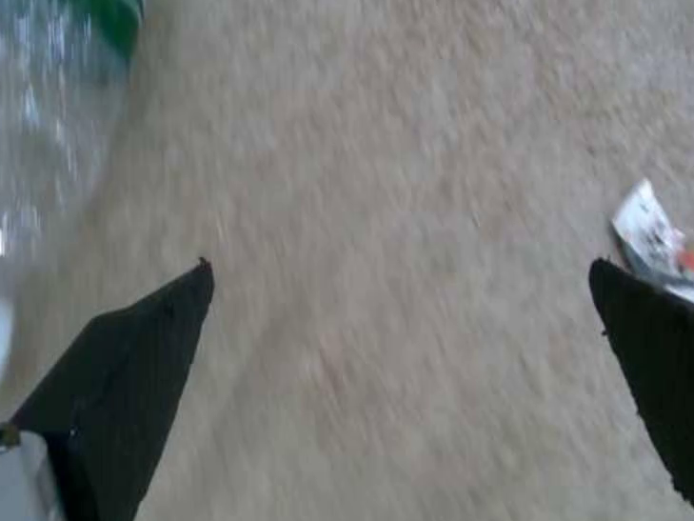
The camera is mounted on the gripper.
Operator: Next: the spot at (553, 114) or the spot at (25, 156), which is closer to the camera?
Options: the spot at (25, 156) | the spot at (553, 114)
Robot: the spot at (25, 156)
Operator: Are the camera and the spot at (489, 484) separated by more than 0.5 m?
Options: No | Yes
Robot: No
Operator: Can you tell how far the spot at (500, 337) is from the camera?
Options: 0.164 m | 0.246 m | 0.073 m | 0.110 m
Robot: 0.246 m
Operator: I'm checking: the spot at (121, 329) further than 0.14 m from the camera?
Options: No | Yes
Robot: No
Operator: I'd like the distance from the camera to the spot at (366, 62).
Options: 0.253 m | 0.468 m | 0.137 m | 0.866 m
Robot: 0.253 m
